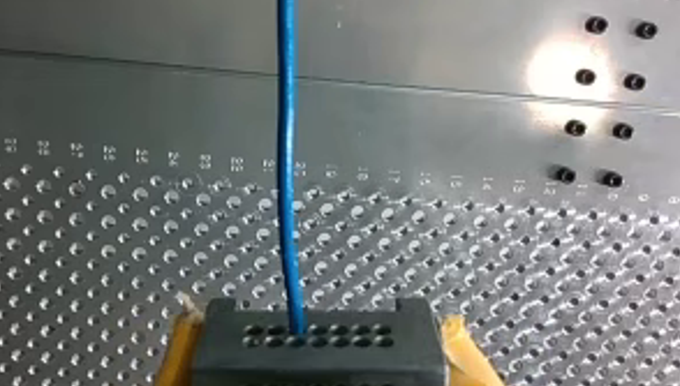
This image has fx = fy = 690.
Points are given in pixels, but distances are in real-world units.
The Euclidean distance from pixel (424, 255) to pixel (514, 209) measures 6cm.
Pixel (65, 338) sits 46cm from the camera.
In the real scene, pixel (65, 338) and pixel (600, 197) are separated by 36cm, point to point.
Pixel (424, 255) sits 46cm from the camera.
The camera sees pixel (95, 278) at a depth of 45cm.
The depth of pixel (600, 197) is 46cm.
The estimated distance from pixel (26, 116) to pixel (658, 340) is 44cm.
